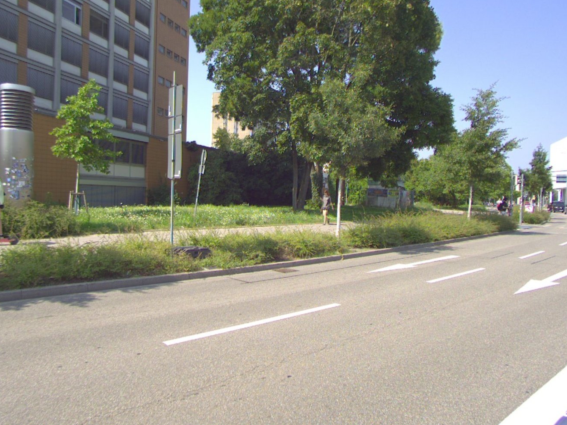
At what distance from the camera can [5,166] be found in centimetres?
1148

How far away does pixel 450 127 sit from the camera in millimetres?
25022

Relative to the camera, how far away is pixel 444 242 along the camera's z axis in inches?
667

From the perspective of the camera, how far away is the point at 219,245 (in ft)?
34.6

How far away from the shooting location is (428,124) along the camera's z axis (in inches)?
999

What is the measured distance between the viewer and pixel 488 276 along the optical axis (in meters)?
9.43

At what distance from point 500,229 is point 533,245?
7011 millimetres

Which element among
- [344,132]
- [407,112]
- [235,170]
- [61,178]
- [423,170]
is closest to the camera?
[344,132]

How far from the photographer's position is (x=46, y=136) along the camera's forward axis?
20.1 meters

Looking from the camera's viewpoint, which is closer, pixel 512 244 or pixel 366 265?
pixel 366 265

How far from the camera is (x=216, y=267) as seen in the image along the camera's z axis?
28.8 feet

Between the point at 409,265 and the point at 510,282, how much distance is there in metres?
2.32

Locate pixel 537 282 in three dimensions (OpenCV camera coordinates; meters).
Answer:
(4.83, 1.28, 8.90)

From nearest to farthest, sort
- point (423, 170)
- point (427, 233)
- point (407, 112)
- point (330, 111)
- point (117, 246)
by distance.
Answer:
point (117, 246)
point (330, 111)
point (427, 233)
point (407, 112)
point (423, 170)

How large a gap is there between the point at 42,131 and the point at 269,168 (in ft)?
62.3

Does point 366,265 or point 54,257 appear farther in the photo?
point 366,265

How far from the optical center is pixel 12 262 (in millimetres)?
6965

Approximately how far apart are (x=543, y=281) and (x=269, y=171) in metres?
29.0

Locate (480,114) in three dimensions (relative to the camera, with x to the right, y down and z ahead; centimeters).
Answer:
(943, -458, 2187)

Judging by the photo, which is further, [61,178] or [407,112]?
[407,112]

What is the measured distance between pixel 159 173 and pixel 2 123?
1605 cm

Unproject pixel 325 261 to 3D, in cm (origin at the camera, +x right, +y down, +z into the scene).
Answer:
(102, 118, 1092)

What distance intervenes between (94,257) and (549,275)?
9.34 metres
